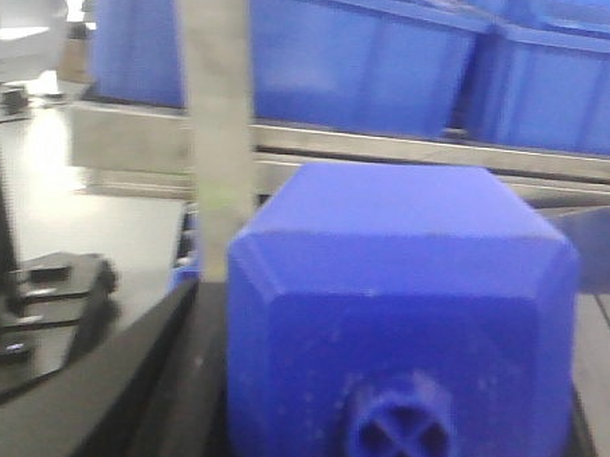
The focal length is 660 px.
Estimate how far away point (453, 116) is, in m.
0.902
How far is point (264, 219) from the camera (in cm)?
9.0
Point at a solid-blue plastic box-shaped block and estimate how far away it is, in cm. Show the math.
Pixel: (402, 293)
Edges: (229, 351), (570, 354)
Span in the image = √((570 - 229)² + (354 - 351)²) = 341 px
True span ≈ 4.2 cm
Depth = focal length × true span / span in the image = 660 × 4.2 / 341 = 8.1 cm
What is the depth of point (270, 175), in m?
0.706
